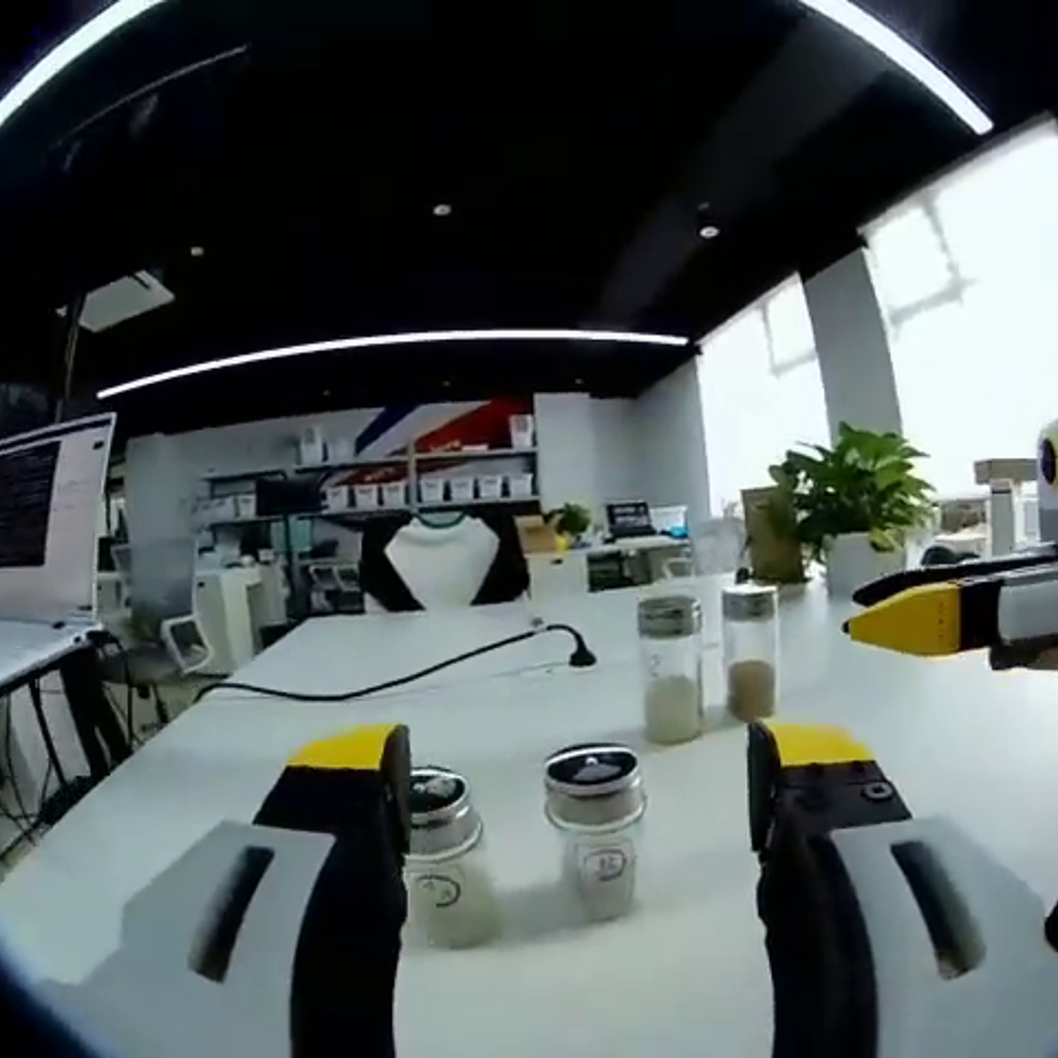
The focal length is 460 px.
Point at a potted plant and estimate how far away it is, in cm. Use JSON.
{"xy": [856, 497], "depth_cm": 82.1}
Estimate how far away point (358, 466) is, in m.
4.77
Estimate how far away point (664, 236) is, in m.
2.64
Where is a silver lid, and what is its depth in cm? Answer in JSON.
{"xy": [668, 616], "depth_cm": 36.4}
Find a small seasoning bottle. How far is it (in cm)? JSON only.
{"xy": [748, 605], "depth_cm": 38.7}
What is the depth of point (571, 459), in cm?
533.1
